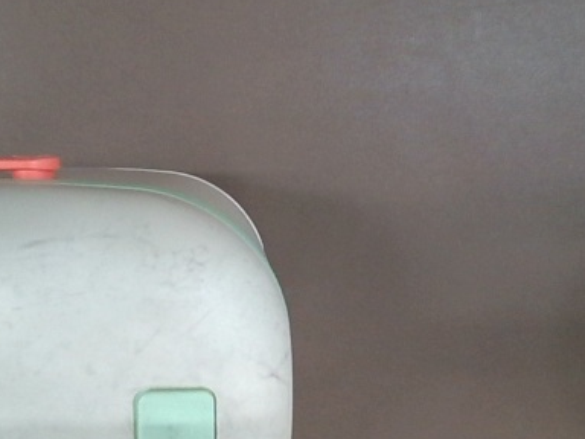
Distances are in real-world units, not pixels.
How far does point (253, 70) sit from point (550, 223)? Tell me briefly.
That's roughly 206 mm.
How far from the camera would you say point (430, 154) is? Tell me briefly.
The depth is 363 mm.
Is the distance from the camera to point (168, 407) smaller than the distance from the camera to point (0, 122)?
yes
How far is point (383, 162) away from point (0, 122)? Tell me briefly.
My estimate is 226 mm.
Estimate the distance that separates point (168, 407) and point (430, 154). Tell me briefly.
I'd say 241 mm.
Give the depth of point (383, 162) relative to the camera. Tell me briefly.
It's 361 mm away.
